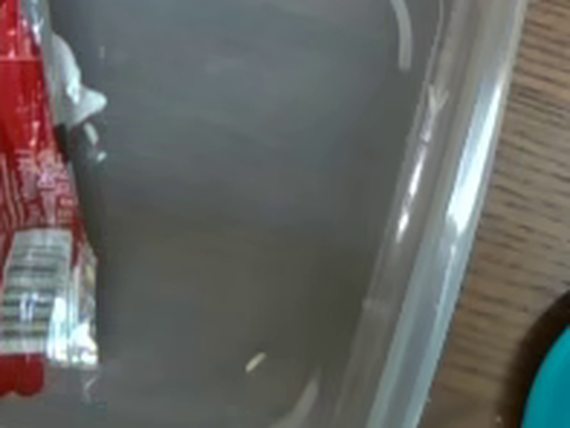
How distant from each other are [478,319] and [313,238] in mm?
52

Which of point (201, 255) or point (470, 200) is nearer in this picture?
point (470, 200)

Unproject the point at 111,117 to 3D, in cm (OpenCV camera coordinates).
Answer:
(-4.6, -2.7, 27.7)

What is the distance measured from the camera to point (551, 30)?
0.848ft

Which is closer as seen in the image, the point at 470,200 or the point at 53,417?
the point at 470,200

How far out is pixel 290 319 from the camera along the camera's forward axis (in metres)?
0.27

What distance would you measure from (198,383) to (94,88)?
0.09 metres

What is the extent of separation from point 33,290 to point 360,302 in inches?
3.37

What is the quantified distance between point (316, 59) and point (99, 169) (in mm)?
68

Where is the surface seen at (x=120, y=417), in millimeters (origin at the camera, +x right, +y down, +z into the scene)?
(-45, 58, 280)

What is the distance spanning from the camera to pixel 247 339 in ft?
0.90

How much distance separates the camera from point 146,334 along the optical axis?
278 mm

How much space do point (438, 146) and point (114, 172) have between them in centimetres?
9.1

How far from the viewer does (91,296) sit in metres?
0.27

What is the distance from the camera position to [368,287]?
0.27 metres

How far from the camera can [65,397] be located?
282mm

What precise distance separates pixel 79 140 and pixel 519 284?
12.9cm

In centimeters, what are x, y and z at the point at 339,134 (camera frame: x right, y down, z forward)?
(1.6, -2.2, 26.6)

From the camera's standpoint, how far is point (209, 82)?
0.893 ft

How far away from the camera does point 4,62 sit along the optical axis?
0.25 m
